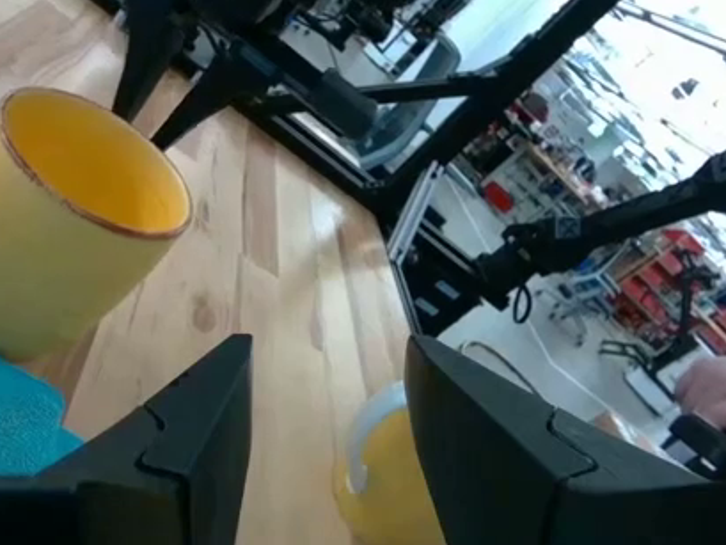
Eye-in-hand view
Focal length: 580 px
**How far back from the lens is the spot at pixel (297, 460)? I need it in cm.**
Around 37.0 centimetres.

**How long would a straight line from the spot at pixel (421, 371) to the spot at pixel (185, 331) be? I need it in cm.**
It's about 29.8 centimetres.

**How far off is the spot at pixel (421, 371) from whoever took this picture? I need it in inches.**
About 3.9 inches from the camera.

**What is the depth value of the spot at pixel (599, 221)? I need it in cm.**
The depth is 91.6 centimetres.

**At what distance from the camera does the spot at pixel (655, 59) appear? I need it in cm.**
About 439.2 centimetres from the camera.

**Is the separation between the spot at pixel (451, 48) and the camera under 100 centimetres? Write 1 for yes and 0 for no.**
0

